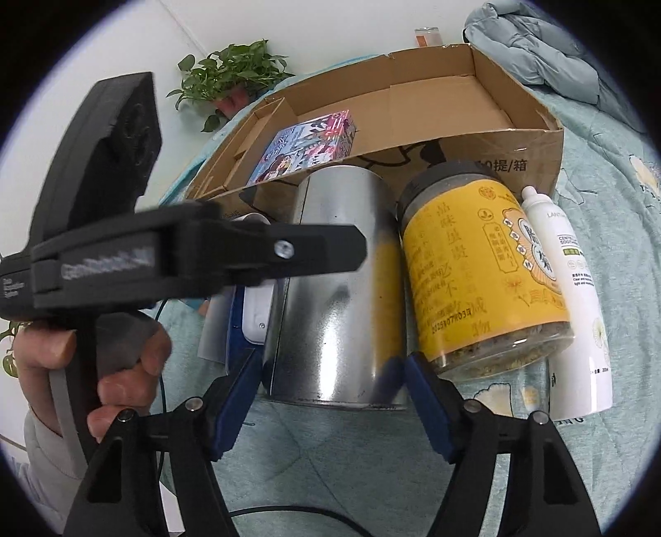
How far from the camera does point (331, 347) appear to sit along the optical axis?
104 millimetres

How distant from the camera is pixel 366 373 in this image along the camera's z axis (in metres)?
0.10

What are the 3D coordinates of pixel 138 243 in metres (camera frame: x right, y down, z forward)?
(-0.050, -0.011, 0.051)

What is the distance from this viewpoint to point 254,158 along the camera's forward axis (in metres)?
0.32

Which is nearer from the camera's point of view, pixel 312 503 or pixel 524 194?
pixel 312 503

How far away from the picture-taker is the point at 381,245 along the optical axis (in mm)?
136

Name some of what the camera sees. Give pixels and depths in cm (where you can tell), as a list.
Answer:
- white spray bottle (574, 297)
- yellow-labelled jar (488, 268): 8.7 cm

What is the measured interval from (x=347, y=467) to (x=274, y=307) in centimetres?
11.8

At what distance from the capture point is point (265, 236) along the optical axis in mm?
72

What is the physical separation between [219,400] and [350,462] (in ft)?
0.38

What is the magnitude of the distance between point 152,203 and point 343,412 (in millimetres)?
942

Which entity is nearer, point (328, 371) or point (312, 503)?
point (328, 371)

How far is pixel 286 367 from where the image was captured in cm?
10.4

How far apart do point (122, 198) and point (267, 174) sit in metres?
0.23

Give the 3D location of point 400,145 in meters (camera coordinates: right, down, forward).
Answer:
(0.050, -0.105, 0.165)

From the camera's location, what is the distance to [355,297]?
116mm

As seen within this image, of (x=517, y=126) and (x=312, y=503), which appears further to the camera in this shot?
(x=517, y=126)

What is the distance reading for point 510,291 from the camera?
78 mm
